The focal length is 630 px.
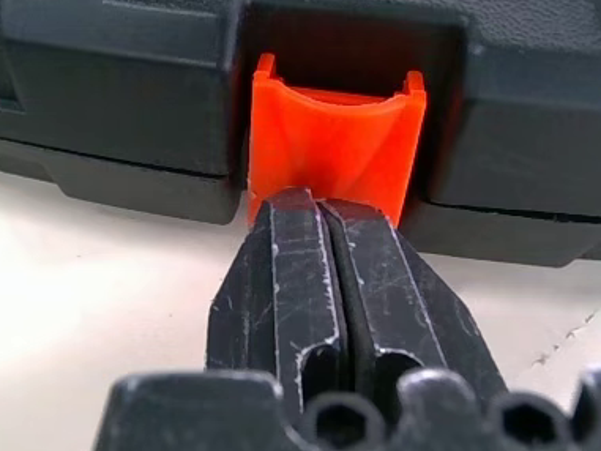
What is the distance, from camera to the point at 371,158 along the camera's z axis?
91mm

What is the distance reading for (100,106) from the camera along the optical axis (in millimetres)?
101

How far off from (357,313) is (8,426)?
0.08m

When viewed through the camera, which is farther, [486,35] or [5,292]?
[5,292]

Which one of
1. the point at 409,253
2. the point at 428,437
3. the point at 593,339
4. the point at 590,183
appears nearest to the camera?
the point at 428,437

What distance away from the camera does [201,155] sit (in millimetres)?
107

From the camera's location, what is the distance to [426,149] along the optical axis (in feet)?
0.34

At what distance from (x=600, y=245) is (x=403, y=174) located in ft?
0.16

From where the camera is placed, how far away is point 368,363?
63 mm

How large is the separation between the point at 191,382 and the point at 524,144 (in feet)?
0.21

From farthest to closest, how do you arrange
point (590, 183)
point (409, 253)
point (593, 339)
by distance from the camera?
point (593, 339), point (590, 183), point (409, 253)

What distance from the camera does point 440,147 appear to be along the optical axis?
0.10 meters

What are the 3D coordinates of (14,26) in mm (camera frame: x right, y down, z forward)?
(-44, -31, 93)

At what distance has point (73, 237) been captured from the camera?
0.433 feet

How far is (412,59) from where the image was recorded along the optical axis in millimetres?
94

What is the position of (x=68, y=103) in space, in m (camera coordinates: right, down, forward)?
(-0.038, -0.020, 0.102)

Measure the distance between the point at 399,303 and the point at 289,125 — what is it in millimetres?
36

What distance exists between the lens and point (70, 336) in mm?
122

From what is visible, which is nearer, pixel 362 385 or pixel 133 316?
pixel 362 385

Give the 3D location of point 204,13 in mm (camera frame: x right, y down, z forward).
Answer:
(-14, -31, 90)

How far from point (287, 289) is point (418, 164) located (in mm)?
46

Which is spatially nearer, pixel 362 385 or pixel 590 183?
pixel 362 385
